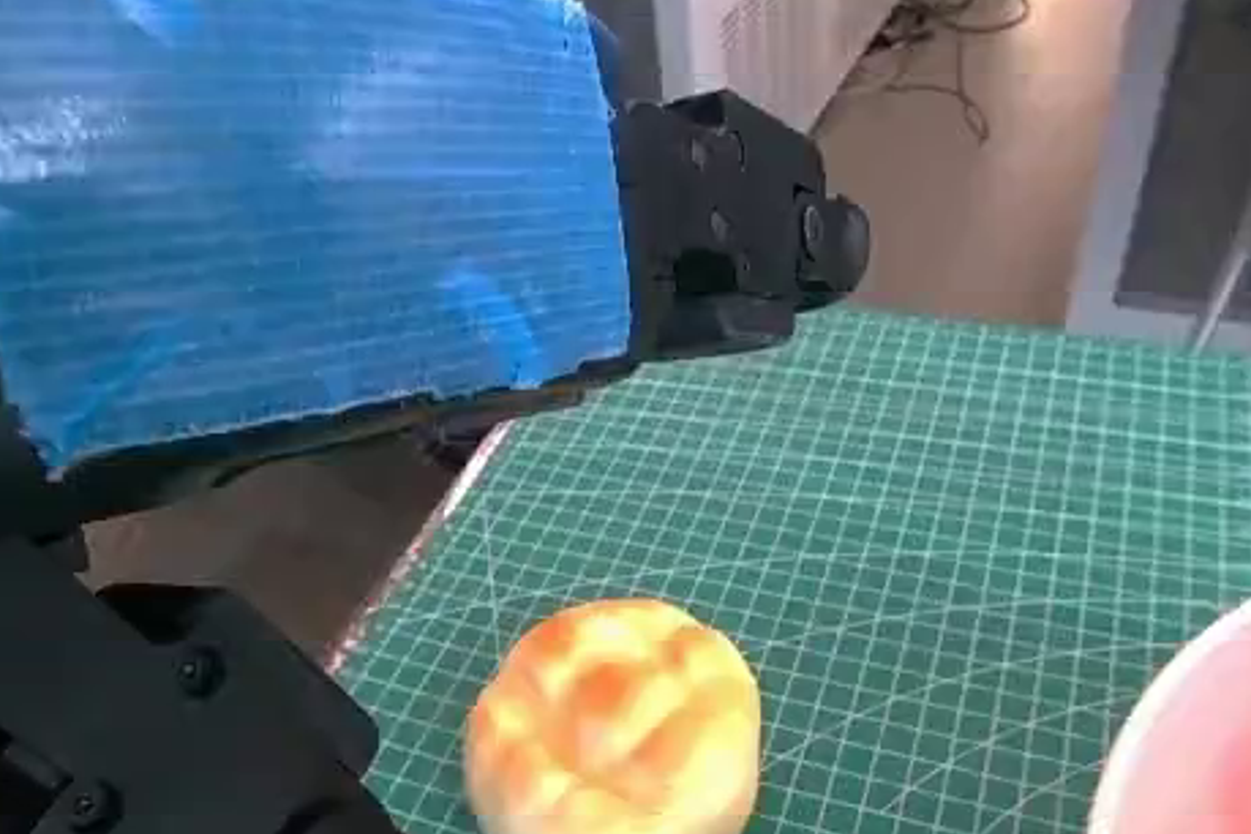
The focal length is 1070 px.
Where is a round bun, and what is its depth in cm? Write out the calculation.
Position in the image: (617, 742)
Edge pixels: (461, 752), (757, 737)
Size in pixels = √((757 - 461)² + (752 - 737)²) = 296 px
Actual size ≈ 7.5 cm
Distance = focal length × actual size / size in pixels = 1070 × 7.5 / 296 = 27.1 cm
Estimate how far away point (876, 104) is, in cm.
222.8
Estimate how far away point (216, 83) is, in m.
0.058
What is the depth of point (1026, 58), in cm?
233.3
